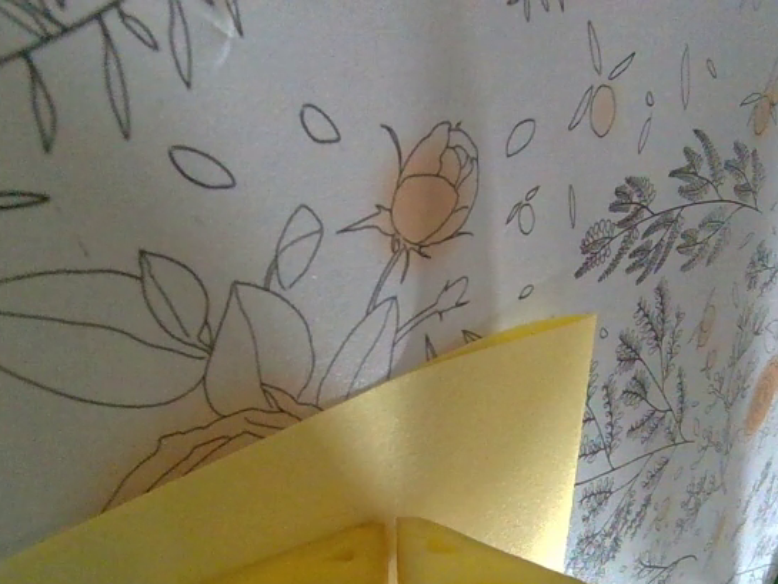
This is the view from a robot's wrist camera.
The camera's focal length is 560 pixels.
If I want the jaws centered on the creased pale-yellow paper at x=463, y=443 vertically in the wrist view, how far up or down do I go (m)? up: 0.013
Is the creased pale-yellow paper at x=463, y=443 positioned to the left or right of the gripper in this frame? right
Along the viewing direction, how far away is the creased pale-yellow paper at x=463, y=443 (m)? Leave out the unit. 0.099
